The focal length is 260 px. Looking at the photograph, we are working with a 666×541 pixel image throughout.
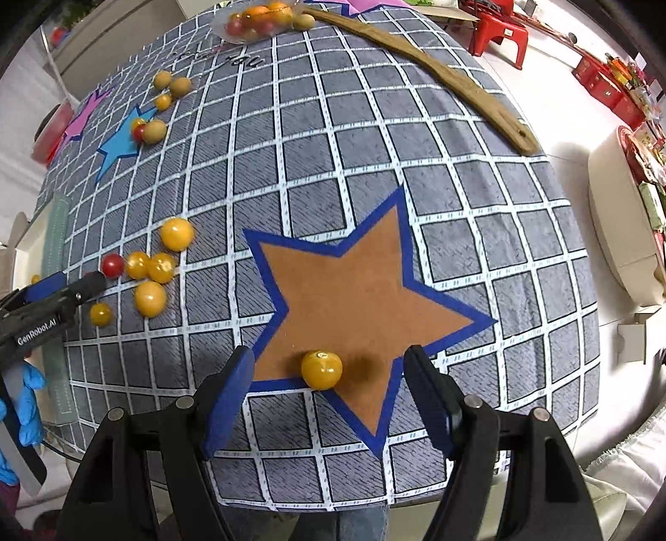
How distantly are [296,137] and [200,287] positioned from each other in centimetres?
12.9

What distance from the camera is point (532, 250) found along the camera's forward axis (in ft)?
0.454

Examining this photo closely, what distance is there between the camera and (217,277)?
0.157 metres

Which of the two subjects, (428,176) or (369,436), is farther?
(428,176)

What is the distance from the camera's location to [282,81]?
19.6 cm

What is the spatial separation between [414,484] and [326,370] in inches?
3.81

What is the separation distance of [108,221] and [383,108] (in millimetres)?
276

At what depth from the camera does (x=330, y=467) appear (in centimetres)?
12.2

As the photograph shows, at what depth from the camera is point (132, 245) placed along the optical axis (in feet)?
0.565

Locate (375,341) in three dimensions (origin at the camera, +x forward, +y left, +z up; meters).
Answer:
(0.140, -0.024, -0.039)

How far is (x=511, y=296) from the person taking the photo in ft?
0.438

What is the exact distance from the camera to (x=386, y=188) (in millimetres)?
160

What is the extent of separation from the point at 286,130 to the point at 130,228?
0.159 metres

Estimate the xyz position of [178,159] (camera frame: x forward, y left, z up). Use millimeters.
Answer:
(186, 136, 100)

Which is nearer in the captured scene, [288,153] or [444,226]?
[444,226]

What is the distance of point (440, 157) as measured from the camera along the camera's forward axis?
0.163 metres

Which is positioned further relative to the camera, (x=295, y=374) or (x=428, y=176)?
(x=428, y=176)

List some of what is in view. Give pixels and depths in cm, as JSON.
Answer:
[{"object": "yellow tomato", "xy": [322, 369], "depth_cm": 12.5}, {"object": "brown star", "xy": [360, 299], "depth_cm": 14.6}]
